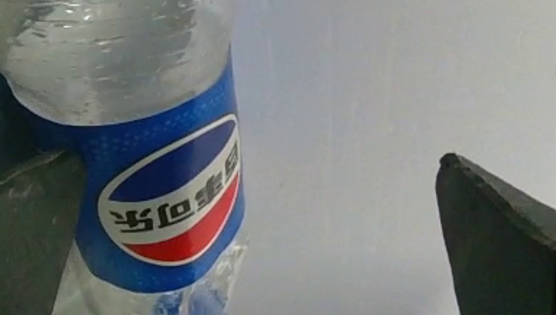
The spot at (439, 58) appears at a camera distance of 20.7 cm.
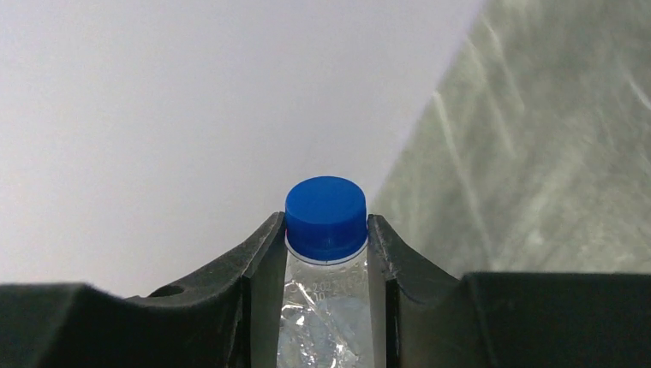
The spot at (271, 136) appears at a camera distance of 28.6 cm.
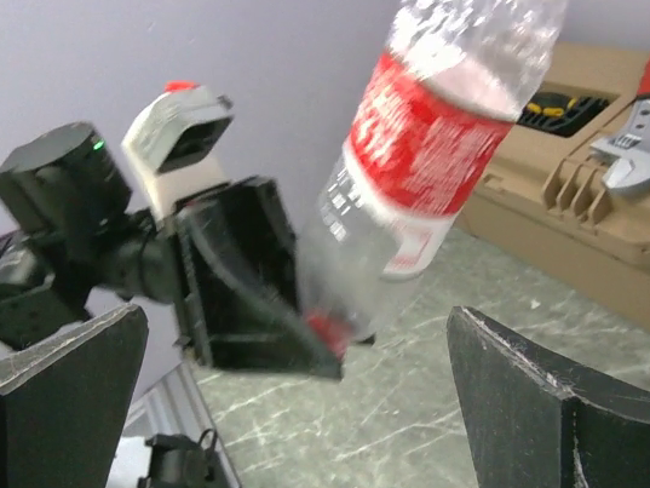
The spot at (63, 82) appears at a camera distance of 65.1 cm.
